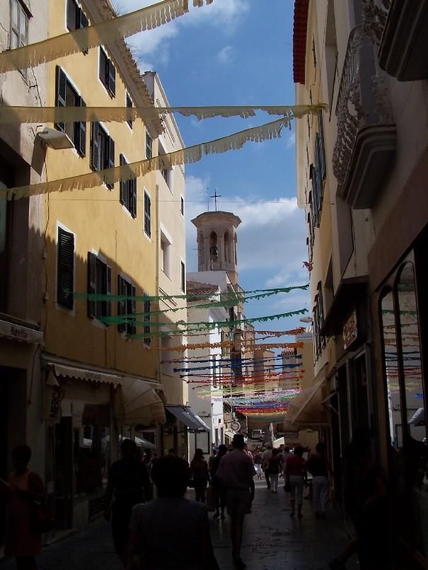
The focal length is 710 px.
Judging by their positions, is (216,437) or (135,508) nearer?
(135,508)

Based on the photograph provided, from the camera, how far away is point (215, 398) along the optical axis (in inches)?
1746

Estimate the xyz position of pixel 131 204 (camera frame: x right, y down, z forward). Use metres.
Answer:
(-2.46, -2.39, 21.23)

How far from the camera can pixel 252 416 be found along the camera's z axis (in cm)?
5631

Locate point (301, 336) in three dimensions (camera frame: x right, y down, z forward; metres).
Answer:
(6.22, 3.66, 50.97)

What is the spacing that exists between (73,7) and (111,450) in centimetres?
1063

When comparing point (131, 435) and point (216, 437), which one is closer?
point (131, 435)

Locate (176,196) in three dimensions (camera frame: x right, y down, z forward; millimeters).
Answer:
(-1551, -3644, 29516)

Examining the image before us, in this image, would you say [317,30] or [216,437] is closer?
[317,30]

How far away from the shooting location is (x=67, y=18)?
15.7 meters

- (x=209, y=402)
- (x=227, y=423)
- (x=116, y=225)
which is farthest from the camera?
(x=227, y=423)

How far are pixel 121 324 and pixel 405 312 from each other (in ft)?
44.3

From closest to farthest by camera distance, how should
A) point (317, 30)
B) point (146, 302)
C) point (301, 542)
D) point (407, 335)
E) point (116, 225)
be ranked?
point (407, 335) < point (301, 542) < point (317, 30) < point (116, 225) < point (146, 302)

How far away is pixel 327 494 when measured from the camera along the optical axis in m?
15.9

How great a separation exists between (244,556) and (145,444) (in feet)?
38.0

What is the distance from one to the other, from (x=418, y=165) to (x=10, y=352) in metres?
8.00

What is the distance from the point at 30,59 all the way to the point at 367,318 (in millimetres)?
5386

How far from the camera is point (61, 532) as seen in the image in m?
13.8

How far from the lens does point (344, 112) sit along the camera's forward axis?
840 centimetres

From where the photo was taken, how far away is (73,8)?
16234 millimetres

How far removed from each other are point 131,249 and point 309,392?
681cm

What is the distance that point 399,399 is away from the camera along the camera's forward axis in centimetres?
749

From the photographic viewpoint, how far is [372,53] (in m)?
7.71
